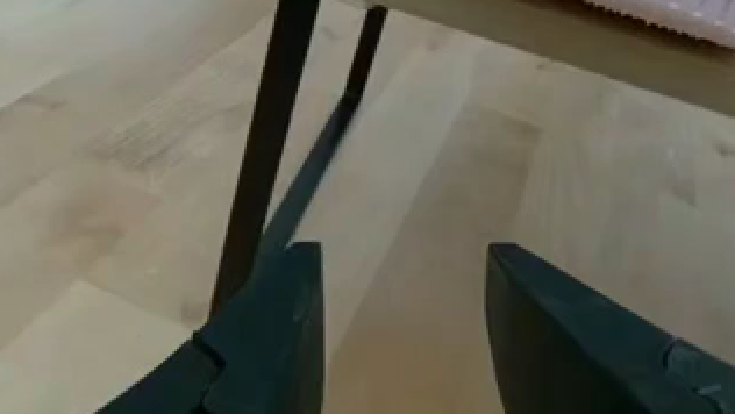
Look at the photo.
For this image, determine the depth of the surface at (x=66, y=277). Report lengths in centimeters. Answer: 27.2 centimeters
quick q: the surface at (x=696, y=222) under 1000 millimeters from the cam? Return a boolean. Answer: true
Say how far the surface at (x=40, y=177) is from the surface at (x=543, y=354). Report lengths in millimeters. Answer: 275 millimeters
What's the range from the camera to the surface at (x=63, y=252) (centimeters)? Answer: 28.2 centimeters
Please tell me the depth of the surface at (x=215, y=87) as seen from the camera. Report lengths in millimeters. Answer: 407 millimeters
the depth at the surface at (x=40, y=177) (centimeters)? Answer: 31.1 centimeters
